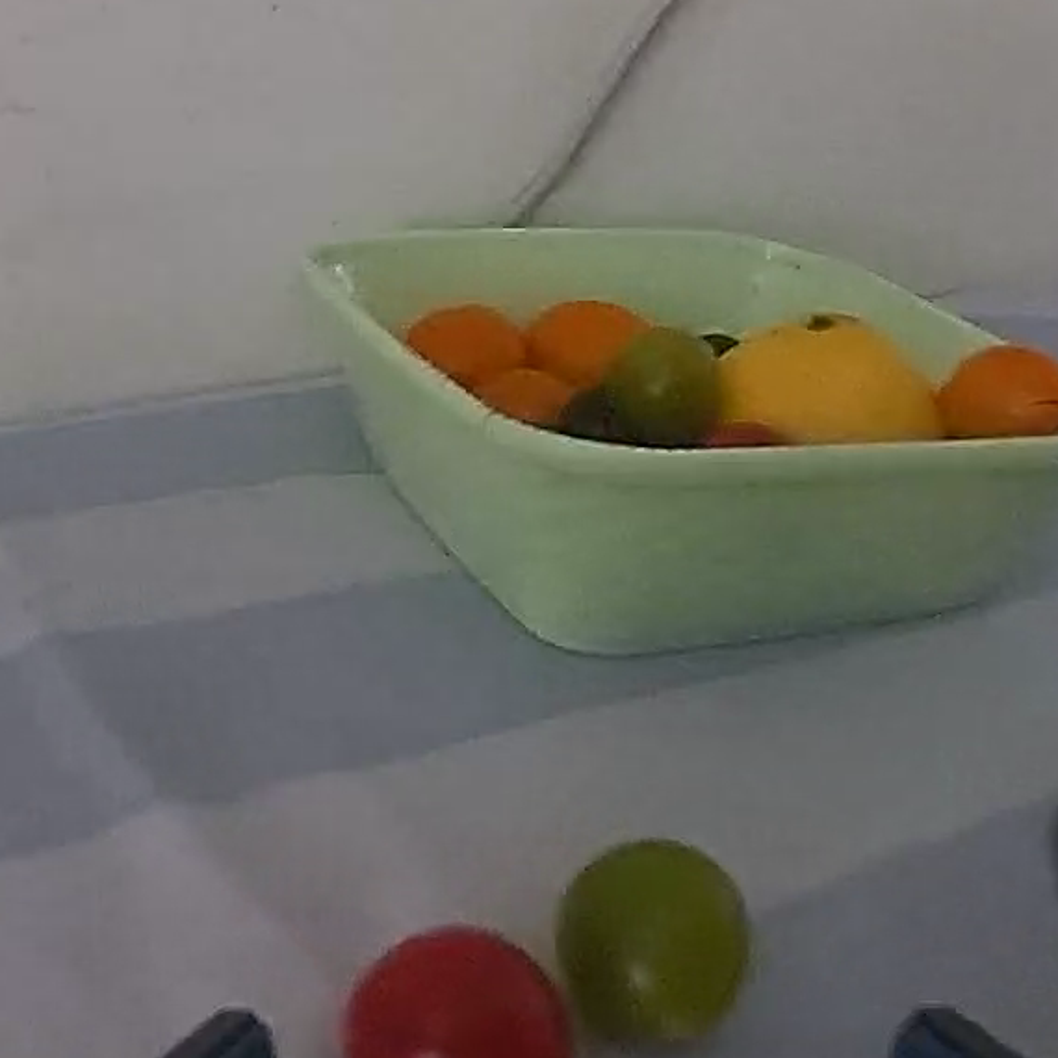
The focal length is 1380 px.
If the red tomato at (461, 1038) tows the green tomato at (650, 945) behind it, which way is the pair heading in the image, right or left? Answer: Left.
Which direction, left or right as seen by the camera, moves the green tomato at (650, 945) horizontally farther from the red tomato at (461, 1038)? Answer: Right.
The pale green bowl at (758, 555) should sit in the middle of the final image. Adding canvas is not allowed, only trimming: which side, left or right? Answer: Left.
